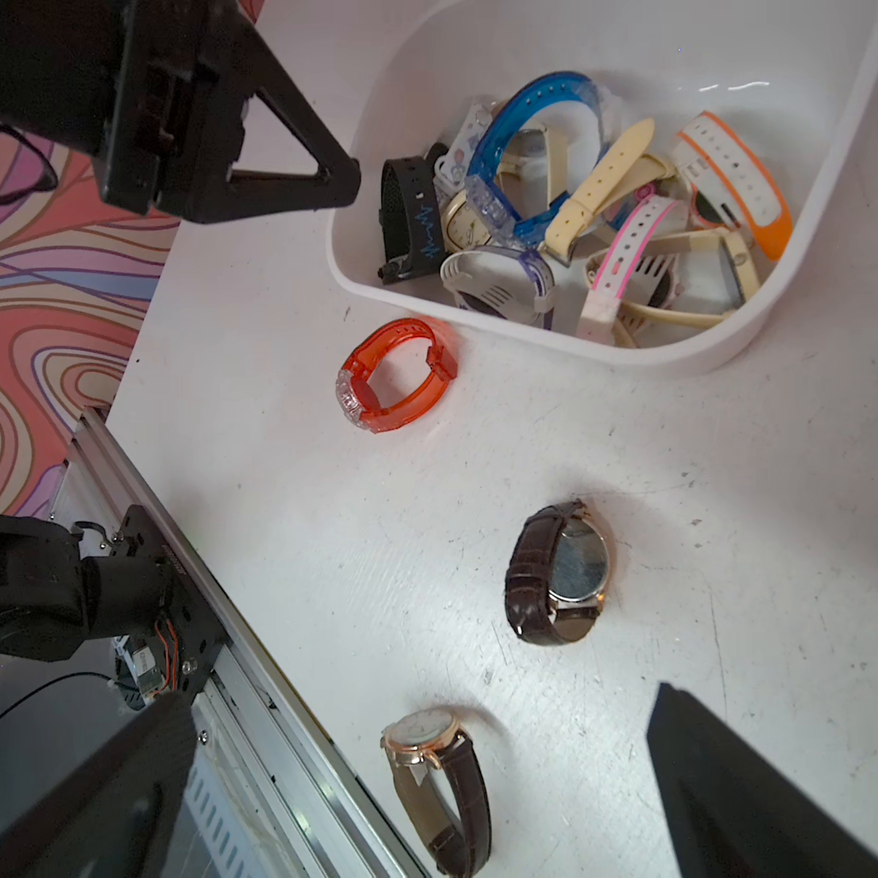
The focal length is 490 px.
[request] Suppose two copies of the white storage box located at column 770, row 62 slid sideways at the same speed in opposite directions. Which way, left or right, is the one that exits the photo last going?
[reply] left
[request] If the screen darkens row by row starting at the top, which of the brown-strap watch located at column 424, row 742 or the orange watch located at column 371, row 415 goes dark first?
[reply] the orange watch
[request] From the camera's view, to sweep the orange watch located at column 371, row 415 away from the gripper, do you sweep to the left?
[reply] yes
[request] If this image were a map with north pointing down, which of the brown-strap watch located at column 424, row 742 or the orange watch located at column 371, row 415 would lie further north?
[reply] the brown-strap watch
